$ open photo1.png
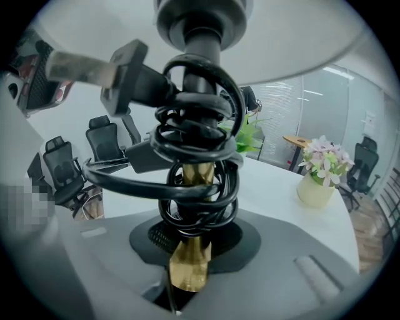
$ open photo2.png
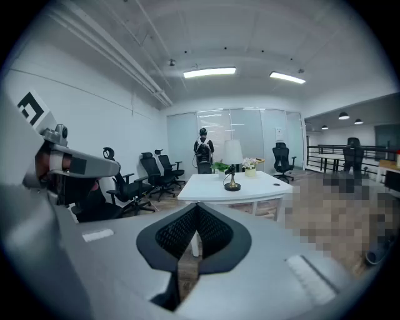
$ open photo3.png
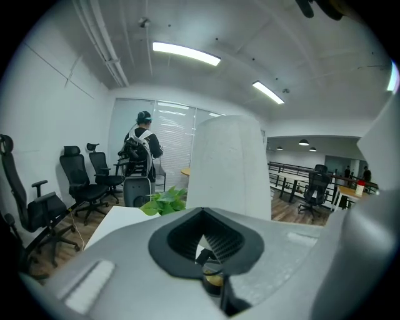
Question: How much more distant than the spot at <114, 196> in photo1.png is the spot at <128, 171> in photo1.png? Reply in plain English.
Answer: My estimate is 128 mm.

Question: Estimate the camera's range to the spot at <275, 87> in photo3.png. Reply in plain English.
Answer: It's about 1998 mm away.

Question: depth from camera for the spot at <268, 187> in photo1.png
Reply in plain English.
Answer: The depth is 258 mm.

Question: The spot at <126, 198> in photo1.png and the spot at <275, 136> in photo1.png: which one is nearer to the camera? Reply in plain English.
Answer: It's the spot at <126, 198> in photo1.png.

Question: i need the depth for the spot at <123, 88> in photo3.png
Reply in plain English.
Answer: It's 1623 mm away.

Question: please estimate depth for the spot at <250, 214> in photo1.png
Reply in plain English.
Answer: About 189 mm.

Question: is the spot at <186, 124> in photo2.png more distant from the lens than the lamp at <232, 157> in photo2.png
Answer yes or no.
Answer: yes

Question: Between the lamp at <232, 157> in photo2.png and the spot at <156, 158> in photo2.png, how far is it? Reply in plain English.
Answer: That's roughly 2560 mm.

